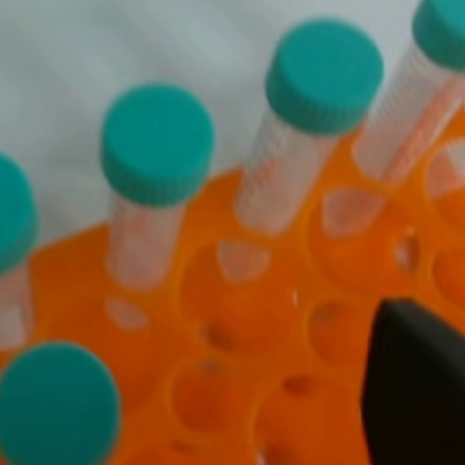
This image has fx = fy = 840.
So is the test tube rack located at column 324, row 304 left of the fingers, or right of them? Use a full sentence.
With respect to the fingers, the test tube rack located at column 324, row 304 is located on the right.
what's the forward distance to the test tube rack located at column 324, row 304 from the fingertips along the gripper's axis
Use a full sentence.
The axial distance from the jaws to the test tube rack located at column 324, row 304 is 7.9cm.
